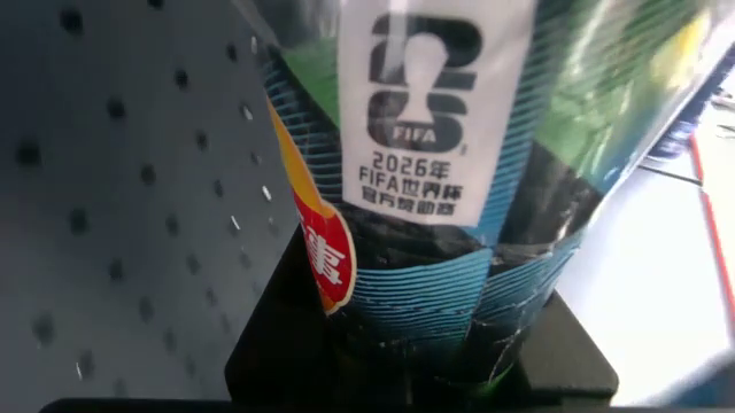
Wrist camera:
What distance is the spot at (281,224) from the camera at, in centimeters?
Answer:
20.9 centimeters
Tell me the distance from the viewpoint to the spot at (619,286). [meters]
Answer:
0.319 meters
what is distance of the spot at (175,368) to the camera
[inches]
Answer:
6.4 inches
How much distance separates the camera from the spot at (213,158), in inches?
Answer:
5.8 inches
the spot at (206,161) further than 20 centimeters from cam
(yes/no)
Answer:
no
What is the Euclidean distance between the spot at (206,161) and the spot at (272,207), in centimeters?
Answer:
5.7 centimeters
